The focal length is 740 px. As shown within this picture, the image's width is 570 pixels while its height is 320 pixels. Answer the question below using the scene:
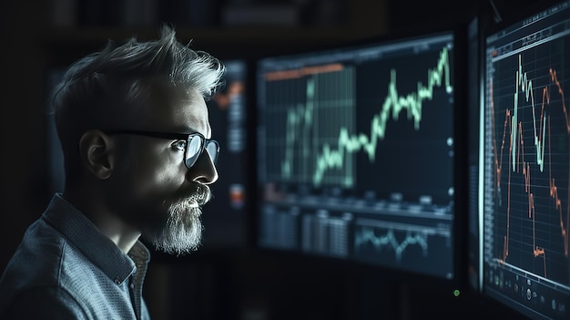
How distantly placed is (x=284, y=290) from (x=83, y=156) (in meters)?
1.16

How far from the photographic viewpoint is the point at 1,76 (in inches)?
77.4

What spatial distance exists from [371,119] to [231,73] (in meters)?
0.58

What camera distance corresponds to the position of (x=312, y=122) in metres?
1.56

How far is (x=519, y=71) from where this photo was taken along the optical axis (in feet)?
3.15

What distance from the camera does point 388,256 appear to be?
4.60 feet

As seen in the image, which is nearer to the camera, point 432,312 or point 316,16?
point 432,312

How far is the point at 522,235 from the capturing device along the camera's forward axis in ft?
3.11

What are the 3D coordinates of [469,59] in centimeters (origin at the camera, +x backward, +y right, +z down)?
(-121, 30, -16)

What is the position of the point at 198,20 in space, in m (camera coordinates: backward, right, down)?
(-1.94, -0.23, -0.37)

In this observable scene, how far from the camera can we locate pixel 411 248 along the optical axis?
135 cm

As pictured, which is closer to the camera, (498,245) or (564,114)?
(564,114)

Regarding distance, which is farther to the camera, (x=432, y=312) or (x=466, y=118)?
(x=432, y=312)

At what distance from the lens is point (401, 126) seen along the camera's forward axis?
4.44ft

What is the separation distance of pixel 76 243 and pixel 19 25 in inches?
45.7

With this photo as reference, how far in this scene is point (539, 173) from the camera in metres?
0.89

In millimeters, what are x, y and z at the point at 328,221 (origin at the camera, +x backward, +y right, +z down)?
(-1527, 90, 127)

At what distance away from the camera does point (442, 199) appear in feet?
4.16

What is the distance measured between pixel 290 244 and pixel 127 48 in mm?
725

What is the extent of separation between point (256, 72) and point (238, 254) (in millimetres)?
517

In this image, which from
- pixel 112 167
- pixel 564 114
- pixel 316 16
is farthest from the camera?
pixel 316 16

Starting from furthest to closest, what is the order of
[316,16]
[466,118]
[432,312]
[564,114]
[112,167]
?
[316,16]
[432,312]
[466,118]
[112,167]
[564,114]

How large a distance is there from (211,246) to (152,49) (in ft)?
3.05
